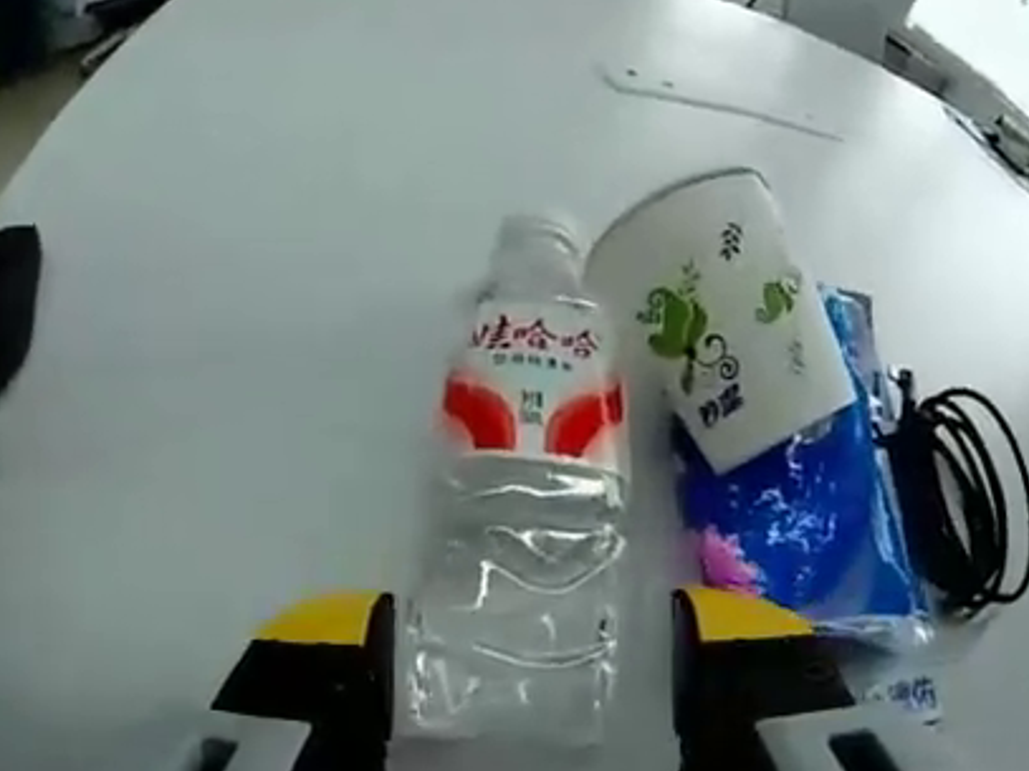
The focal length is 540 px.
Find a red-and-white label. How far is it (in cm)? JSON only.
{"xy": [532, 390], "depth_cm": 12.5}
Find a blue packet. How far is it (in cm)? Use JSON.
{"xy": [797, 529], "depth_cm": 15.2}
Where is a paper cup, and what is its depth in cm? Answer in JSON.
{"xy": [701, 284], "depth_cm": 14.4}
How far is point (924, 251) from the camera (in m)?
0.365
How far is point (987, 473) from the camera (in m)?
0.207
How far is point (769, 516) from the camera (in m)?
0.156
